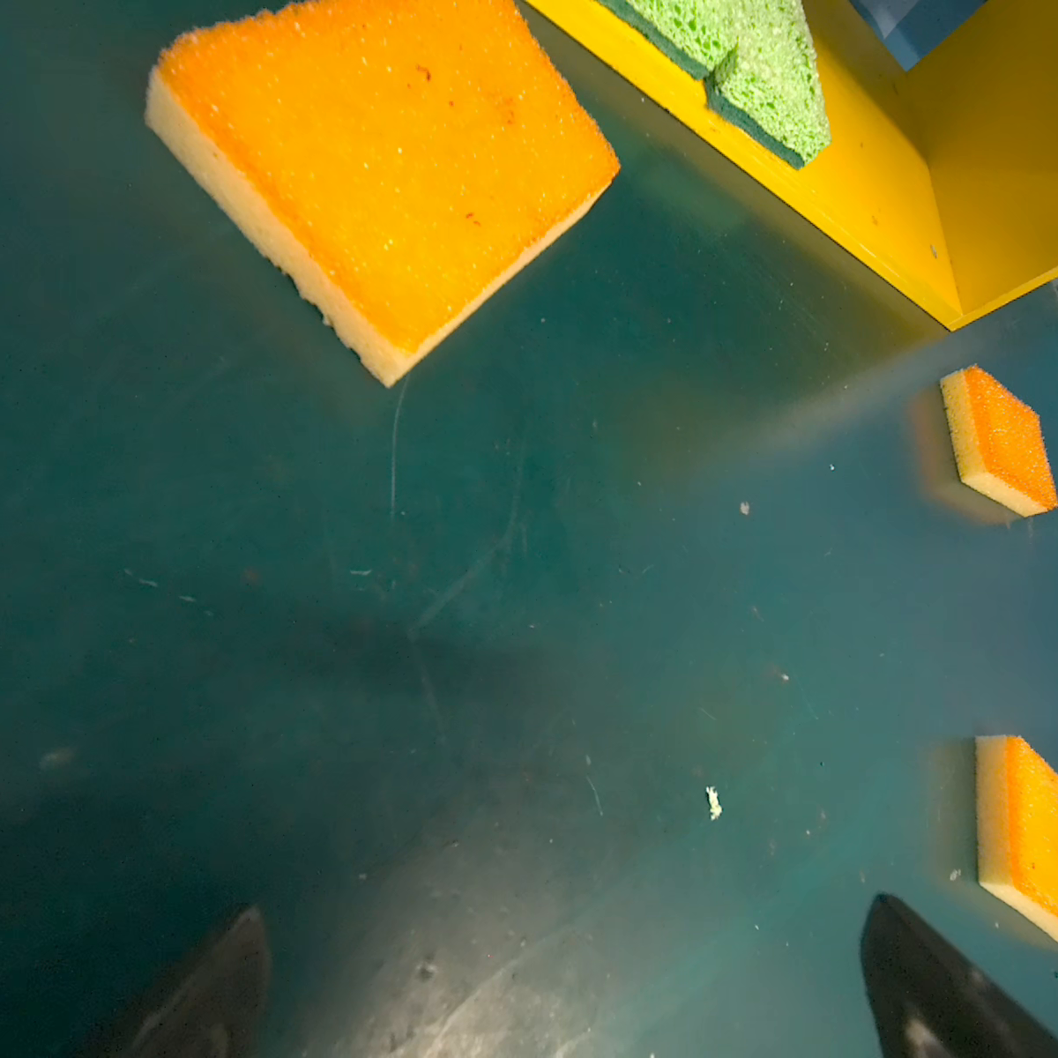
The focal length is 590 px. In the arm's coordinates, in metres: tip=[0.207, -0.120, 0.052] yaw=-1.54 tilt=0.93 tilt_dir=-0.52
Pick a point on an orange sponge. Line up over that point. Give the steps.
Orange sponge: pixel (385, 134)
Going straight down, the gripper lands at: (436, 885)
Gap right in the image ≈ -0.032 m
Gap up in the image ≈ 0.155 m
Image right, in the arm's axes = (cos(yaw), sin(yaw)) = (cos(-1.54), sin(-1.54)) = (0.031, -1.000)
Image up, in the arm's axes = (-sin(yaw), cos(yaw)) = (1.000, 0.031)
Move = gap right × image right + gap up × image up = -0.032 × (0.031, -1.000) + 0.155 × (1.000, 0.031) = (0.154, 0.037) m
Target = tip + move = (0.207, -0.120) + (0.154, 0.037) = (0.361, -0.083) m
Distance to move = √(0.154² + 0.037²) = 0.158 m
Lined up already (within 0.02 m)? 0.158 ≥ 0.02, so no
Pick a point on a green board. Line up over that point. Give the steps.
Green board: pixel (191, 626)
Going straight down, the gripper lands at: (436, 885)
Gap right in the image ≈ -0.053 m
Gap up in the image ≈ 0.048 m
Image right, in the arm's axes = (cos(yaw), sin(yaw)) = (cos(-1.54), sin(-1.54)) = (0.031, -1.000)
Image up, in the arm's axes = (-sin(yaw), cos(yaw)) = (1.000, 0.031)
Move = gap right × image right + gap up × image up = -0.053 × (0.031, -1.000) + 0.048 × (1.000, 0.031) = (0.046, 0.054) m
Target = tip + move = (0.207, -0.120) + (0.046, 0.054) = (0.253, -0.066) m
Distance to move = √(0.046² + 0.054²) = 0.071 m
Lined up already (within 0.02 m)? 0.071 ≥ 0.02, so no
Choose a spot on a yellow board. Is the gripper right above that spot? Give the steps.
Yellow board: pixel (861, 192)
Going straight down, the gripper lands at: (436, 885)
Gap right in the image ≈ 0.233 m
Gap up in the image ≈ 0.315 m
Image right, in the arm's axes = (cos(yaw), sin(yaw)) = (cos(-1.54), sin(-1.54)) = (0.031, -1.000)
Image up, in the arm's axes = (-sin(yaw), cos(yaw)) = (1.000, 0.031)
Move = gap right × image right + gap up × image up = 0.233 × (0.031, -1.000) + 0.315 × (1.000, 0.031) = (0.322, -0.223) m
Target = tip + move = (0.207, -0.120) + (0.322, -0.223) = (0.529, -0.343) m
Distance to move = √(0.322² + (-0.223)²) = 0.392 m
Lined up (within 0.02 m)? 0.392 ≥ 0.02, so no
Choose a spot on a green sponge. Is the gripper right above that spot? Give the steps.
Green sponge: pixel (738, 46)
Going straight down, the gripper lands at: (436, 885)
Gap right in the image ≈ 0.097 m
Gap up in the image ≈ 0.279 m
Image right, in the arm's axes = (cos(yaw), sin(yaw)) = (cos(-1.54), sin(-1.54)) = (0.031, -1.000)
Image up, in the arm's axes = (-sin(yaw), cos(yaw)) = (1.000, 0.031)
Move = gap right × image right + gap up × image up = 0.097 × (0.031, -1.000) + 0.279 × (1.000, 0.031) = (0.282, -0.088) m
Target = tip + move = (0.207, -0.120) + (0.282, -0.088) = (0.489, -0.208) m
Distance to move = √(0.282² + (-0.088)²) = 0.295 m
Lined up (within 0.02 m)? 0.295 ≥ 0.02, so no
